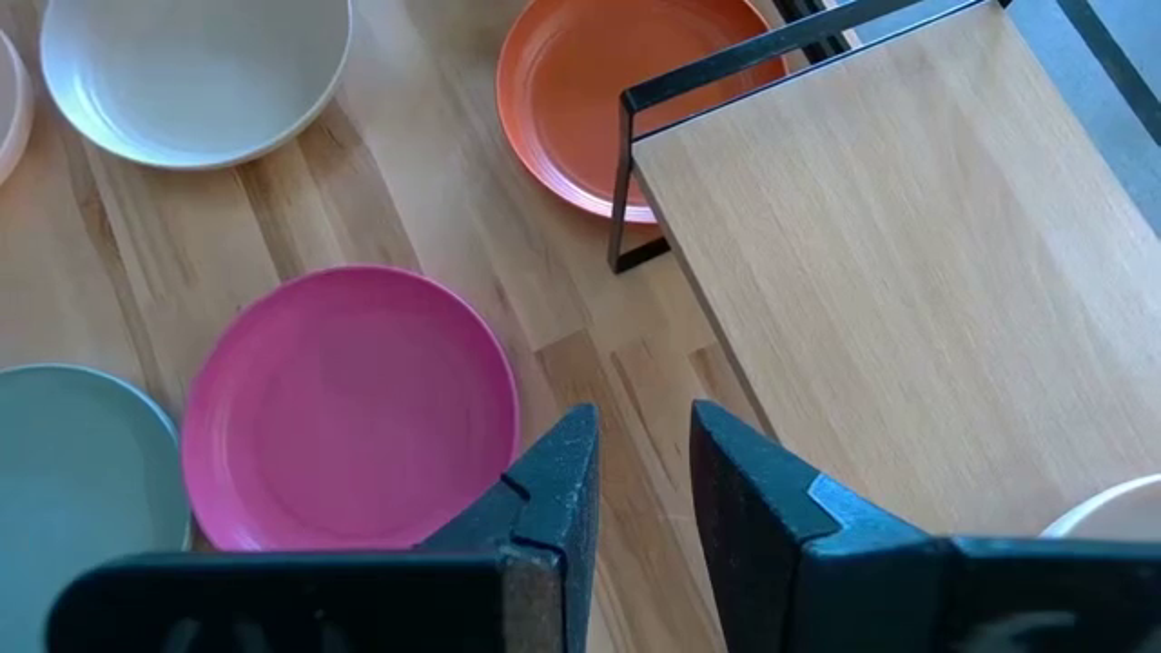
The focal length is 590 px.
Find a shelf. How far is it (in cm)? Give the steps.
Pixel: (871, 272)
Opposite edges: (843, 56), (1074, 504)
Size in pixels = √((1074 − 843)² + (504 − 56)²) = 504 px
True size ≈ 21.5 cm
Depth = focal length × true size ÷ size in pixels = 590 × 21.5 ÷ 504 = 25.2 cm
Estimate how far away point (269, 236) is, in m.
0.392
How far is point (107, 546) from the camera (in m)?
0.348
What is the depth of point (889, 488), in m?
0.234
